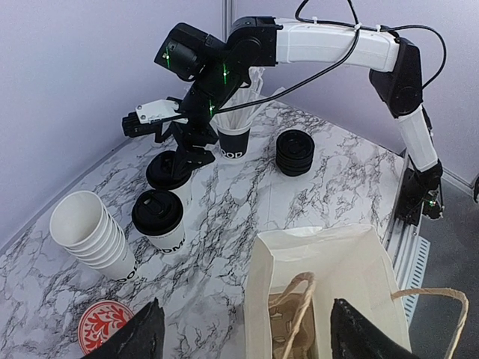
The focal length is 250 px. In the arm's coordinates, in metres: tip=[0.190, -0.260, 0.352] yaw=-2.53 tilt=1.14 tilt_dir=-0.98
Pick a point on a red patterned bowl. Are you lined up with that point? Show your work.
Red patterned bowl: at (107, 315)
Spot straight below the gripper: (237, 353)
Error right in the image ~ -0.228 m
Error up in the image ~ 0.039 m
Image right, in the arm's axes = (cos(yaw), sin(yaw)) = (cos(-2.53), sin(-2.53)) = (-0.819, -0.574)
Image up, in the arm's axes = (-sin(yaw), cos(yaw)) = (0.574, -0.819)
Move = error right * image right + error up * image up = -0.228 * (-0.819, -0.574) + 0.039 * (0.574, -0.819) = (0.209, 0.099) m
Target = tip + move = (0.190, -0.260) + (0.209, 0.099) = (0.399, -0.161) m
Length of the move = sqrt(0.209**2 + 0.099**2) = 0.231 m
Lined up (within 0.02 m)? 0.231 >= 0.02, so no
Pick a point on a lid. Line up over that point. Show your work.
Lid: at (157, 213)
Spot straight below the gripper: (237, 353)
Error right in the image ~ -0.131 m
Error up in the image ~ 0.198 m
Image right, in the arm's axes = (cos(yaw), sin(yaw)) = (cos(-2.53), sin(-2.53)) = (-0.819, -0.574)
Image up, in the arm's axes = (-sin(yaw), cos(yaw)) = (0.574, -0.819)
Move = error right * image right + error up * image up = -0.131 * (-0.819, -0.574) + 0.198 * (0.574, -0.819) = (0.221, -0.087) m
Target = tip + move = (0.190, -0.260) + (0.221, -0.087) = (0.411, -0.347) m
Length of the move = sqrt(0.221**2 + (-0.087)**2) = 0.238 m
Lined up before the move (within 0.02 m)? 0.238 >= 0.02, so no
